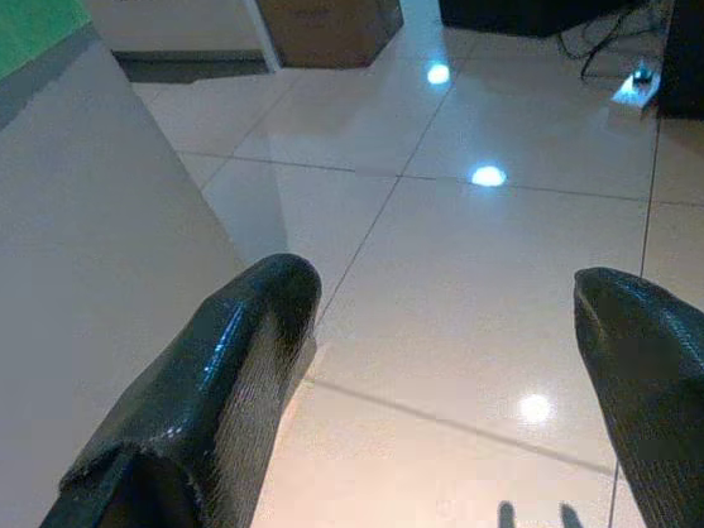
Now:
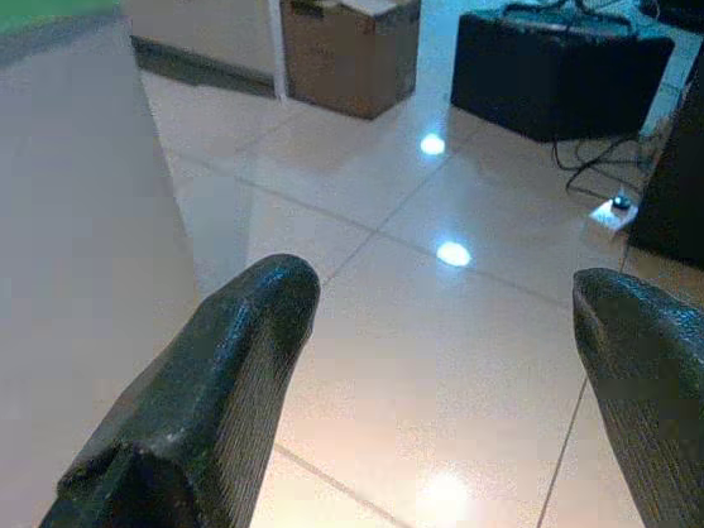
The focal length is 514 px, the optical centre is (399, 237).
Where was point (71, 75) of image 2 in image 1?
[68, 105]
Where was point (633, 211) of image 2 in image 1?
[656, 81]
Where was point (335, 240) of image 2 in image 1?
[365, 194]
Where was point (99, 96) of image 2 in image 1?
[100, 118]
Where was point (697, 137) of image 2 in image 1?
out of view
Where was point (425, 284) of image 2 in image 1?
[463, 213]
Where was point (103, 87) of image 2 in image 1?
[101, 109]
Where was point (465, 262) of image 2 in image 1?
[498, 180]
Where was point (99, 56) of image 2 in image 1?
[87, 79]
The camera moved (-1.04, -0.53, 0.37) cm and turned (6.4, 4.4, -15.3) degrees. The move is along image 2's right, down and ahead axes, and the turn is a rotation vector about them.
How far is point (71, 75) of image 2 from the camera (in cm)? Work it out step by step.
Same point in image 1: (68, 105)
Lens distortion: small
Without the rotation = (68, 105) rotated by (-6.4, -4.4, 15.3) degrees = (62, 70)
Shift in x = 62 − 71 = -9 px, too small to triangulate
Estimated depth ≈ 48.0 cm
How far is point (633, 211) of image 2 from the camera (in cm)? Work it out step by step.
Same point in image 1: (656, 81)
Lens distortion: small
Without the rotation = (656, 81) rotated by (-6.4, -4.4, 15.3) degrees = (627, 209)
Shift in x = 627 − 633 = -6 px, too small to triangulate
Estimated depth ≈ 119.7 cm
